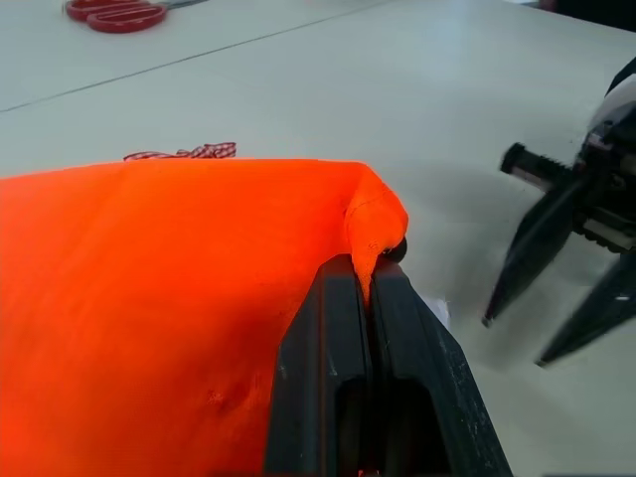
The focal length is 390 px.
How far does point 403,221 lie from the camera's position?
96 mm

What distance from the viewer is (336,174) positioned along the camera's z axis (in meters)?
0.113

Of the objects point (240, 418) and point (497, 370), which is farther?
point (497, 370)

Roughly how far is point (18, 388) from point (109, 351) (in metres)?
0.029

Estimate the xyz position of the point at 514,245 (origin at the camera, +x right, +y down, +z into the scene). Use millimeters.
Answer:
(70, 2, 141)

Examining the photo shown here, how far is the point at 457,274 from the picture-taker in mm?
181

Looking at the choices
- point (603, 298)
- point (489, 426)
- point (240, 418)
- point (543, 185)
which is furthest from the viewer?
point (543, 185)

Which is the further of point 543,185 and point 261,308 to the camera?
point 543,185

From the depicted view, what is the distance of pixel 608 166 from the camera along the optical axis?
5.62 inches

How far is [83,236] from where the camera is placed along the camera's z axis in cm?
12.6

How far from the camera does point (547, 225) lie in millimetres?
141

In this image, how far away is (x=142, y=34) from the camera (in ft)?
1.243

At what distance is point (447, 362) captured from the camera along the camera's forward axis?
6.3 centimetres

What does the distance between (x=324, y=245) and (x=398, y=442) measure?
55 millimetres

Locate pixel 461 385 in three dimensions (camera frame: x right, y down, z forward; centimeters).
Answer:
(2.2, 2.3, 6.1)

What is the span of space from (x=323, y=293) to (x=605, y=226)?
0.138 metres

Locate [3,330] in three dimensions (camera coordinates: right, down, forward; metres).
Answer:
(-0.093, 0.027, 0.115)

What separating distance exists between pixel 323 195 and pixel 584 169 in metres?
0.109

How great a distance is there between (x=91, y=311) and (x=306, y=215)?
0.069 metres

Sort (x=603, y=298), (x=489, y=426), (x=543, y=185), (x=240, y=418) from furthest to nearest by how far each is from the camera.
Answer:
(x=543, y=185) → (x=603, y=298) → (x=240, y=418) → (x=489, y=426)

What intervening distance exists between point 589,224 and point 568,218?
1.6 cm

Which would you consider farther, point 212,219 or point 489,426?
point 212,219

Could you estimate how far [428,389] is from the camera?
0.059m
